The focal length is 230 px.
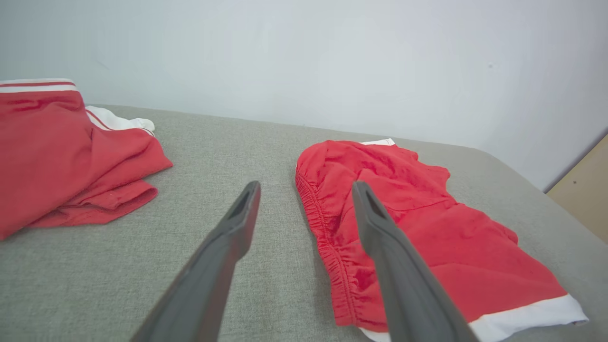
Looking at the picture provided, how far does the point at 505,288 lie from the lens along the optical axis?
0.213 m

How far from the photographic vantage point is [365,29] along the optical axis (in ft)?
1.659

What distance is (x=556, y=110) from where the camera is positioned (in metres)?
0.794

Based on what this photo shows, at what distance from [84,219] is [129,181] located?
0.047m

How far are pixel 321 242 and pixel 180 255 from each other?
0.391ft

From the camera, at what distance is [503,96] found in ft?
2.299

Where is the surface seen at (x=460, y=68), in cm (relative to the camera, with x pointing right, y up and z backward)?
(42.5, 26.2, -61.2)

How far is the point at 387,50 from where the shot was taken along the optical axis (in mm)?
544

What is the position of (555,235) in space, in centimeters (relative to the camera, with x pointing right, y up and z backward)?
(41.7, -11.7, -35.9)

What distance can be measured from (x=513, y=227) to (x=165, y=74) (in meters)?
0.681

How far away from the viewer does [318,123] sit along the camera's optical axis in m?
0.620

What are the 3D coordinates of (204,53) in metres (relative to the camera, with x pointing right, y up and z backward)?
(-0.203, 0.227, -0.467)

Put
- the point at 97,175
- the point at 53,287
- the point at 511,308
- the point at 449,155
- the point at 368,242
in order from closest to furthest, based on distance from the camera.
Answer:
the point at 368,242, the point at 53,287, the point at 97,175, the point at 511,308, the point at 449,155

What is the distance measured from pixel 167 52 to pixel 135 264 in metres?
0.436

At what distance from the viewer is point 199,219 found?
0.211 metres

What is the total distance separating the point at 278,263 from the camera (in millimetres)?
198

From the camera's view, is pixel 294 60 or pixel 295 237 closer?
pixel 295 237

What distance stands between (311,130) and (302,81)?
17.3 cm

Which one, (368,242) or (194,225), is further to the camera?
(194,225)

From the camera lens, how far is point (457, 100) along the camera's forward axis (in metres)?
0.674

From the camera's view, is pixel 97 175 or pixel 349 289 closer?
pixel 349 289

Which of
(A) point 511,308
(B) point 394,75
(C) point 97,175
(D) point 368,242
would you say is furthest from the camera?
(B) point 394,75

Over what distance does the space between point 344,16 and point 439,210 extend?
42.8 cm
